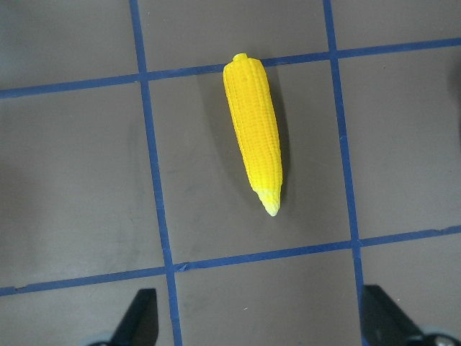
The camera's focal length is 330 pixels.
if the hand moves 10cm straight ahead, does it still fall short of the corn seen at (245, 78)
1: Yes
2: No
1
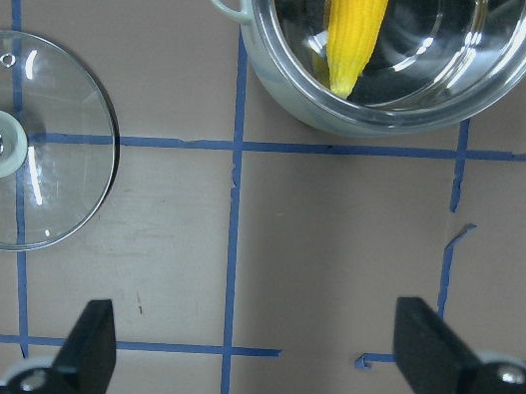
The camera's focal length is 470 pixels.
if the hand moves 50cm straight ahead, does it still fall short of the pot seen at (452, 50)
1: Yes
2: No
2
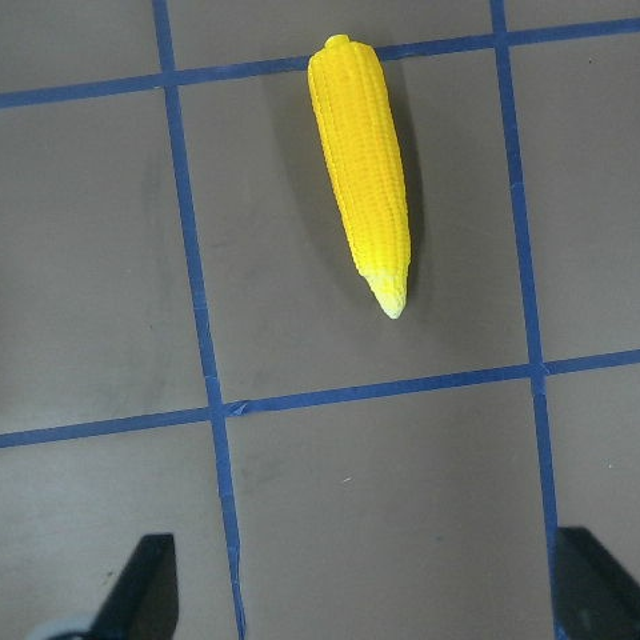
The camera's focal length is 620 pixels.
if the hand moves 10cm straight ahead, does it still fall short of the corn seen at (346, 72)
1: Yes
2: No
1
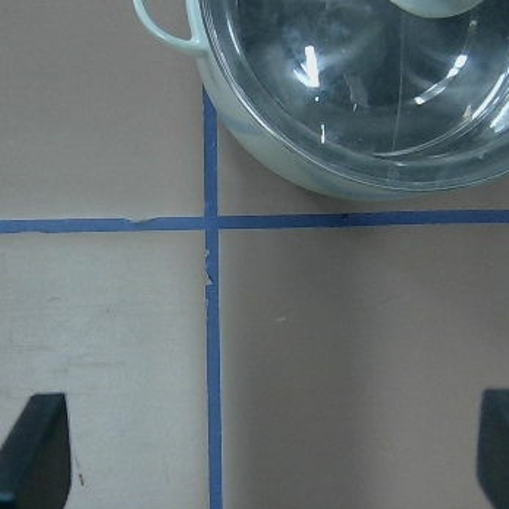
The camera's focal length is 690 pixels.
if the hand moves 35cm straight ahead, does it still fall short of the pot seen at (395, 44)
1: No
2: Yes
1
